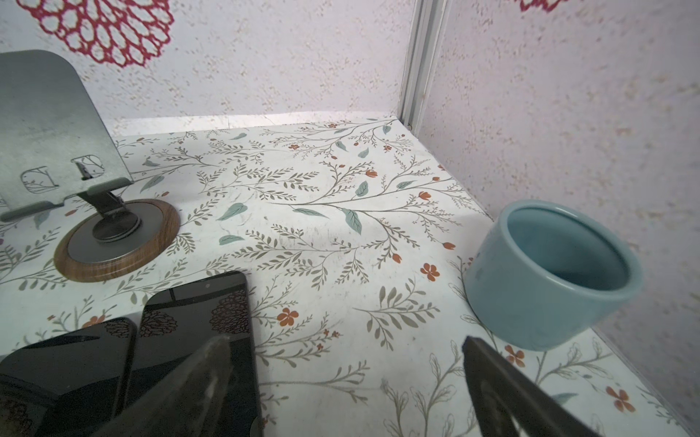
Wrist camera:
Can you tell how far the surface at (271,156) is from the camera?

34.7 centimeters from the camera.

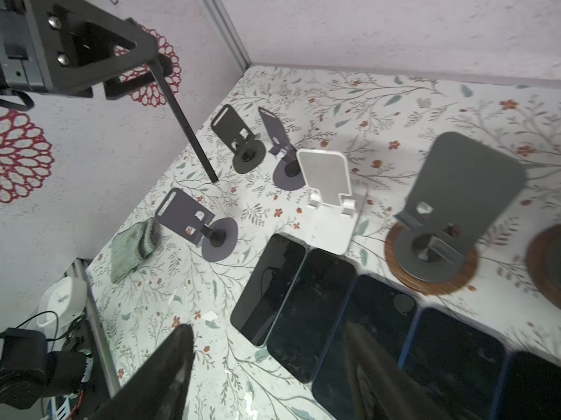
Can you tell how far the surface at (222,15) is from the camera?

63.4 centimeters from the camera.

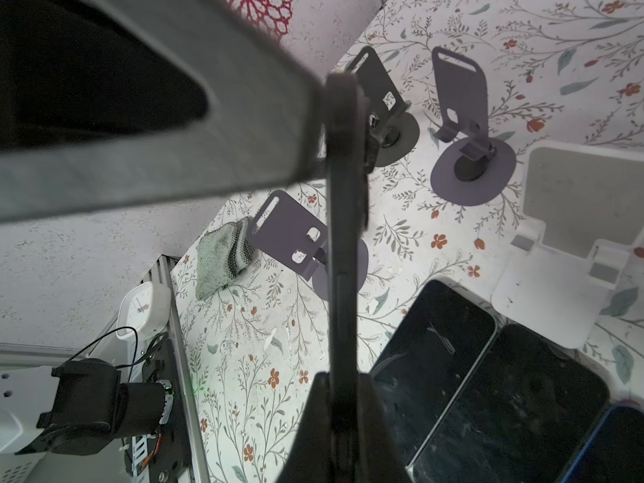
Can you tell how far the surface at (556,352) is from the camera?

18.7 centimeters from the camera.

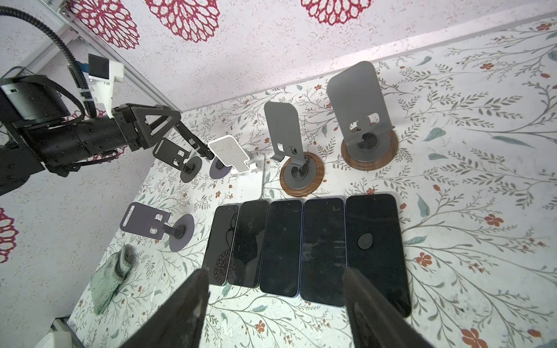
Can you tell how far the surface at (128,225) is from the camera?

39.7 centimeters from the camera.

